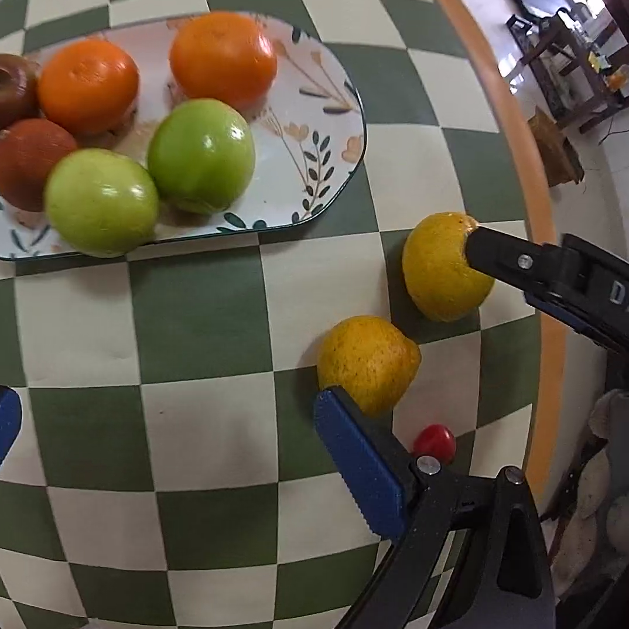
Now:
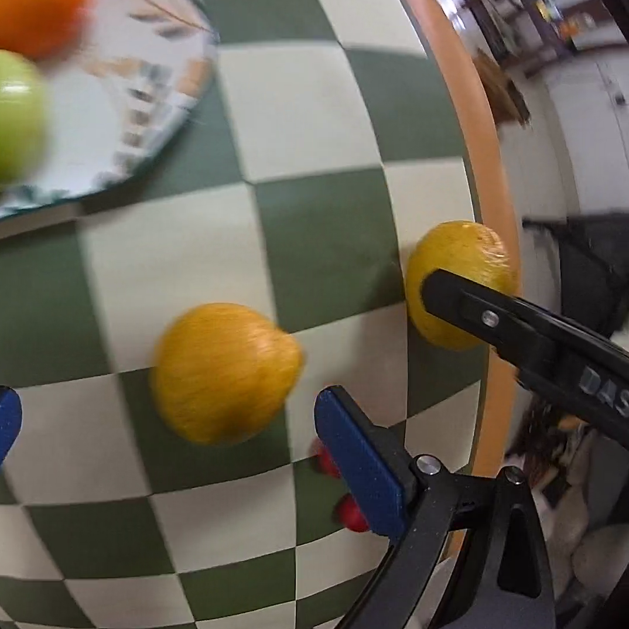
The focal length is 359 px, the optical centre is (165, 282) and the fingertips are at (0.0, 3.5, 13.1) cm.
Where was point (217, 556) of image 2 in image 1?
[316, 547]
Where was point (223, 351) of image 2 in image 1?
[373, 347]
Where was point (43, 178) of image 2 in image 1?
[238, 210]
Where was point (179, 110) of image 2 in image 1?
[347, 174]
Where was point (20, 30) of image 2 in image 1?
[228, 86]
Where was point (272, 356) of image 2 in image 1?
[401, 355]
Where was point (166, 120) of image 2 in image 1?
[334, 180]
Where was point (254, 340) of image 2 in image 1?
[392, 342]
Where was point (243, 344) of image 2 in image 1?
[386, 344]
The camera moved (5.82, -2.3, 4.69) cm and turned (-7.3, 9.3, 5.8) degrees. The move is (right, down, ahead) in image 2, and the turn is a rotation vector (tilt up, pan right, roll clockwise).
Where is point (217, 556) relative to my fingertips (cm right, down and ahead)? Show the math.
Same point in image 1: (316, 547)
Lens distortion: noticeable, but triangulation still works here
Without the rotation = (316, 547) rotated by (7.3, -9.3, -5.8) degrees = (263, 459)
Parallax in y = 459 - 556 = -97 px
Pixels from centre = 459 - 282 = 177 px
Depth = (focal length · move down - pixels from centre · move ahead) / parallax = (359 · (-2.3) - 177 · 4.69) / (-97) = (-825.7 - 830.13) / (-97) = -1655.83 / (-97) = 17.1 cm
Right of the camera ≈ 3.2 cm
Down from the camera ≈ 16.8 cm
From the fingertips = (right, down, depth) - fingertips = (3.2, 16.8, 17.1) - (0.0, 3.5, 13.1) = (3.2, 13.3, 4.0) cm
Between the fingers? no
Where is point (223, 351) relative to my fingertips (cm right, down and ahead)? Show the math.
Same point in image 1: (373, 347)
Lens distortion: too large to triangulate
Depth by eye ≈ 12.1 cm
Right of the camera = (x - centre x) · depth / focal length = (223 - 165) · 12.1 / 359 = 2.0 cm
Down from the camera = (y - centre y) · depth / focal length = (351 - 282) · 12.1 / 359 = 2.3 cm
From the fingertips = (right, down, depth) - fingertips = (2.0, 2.3, 12.1) - (0.0, 3.5, 13.1) = (2.0, -1.2, -1.0) cm
Between the fingers? maybe
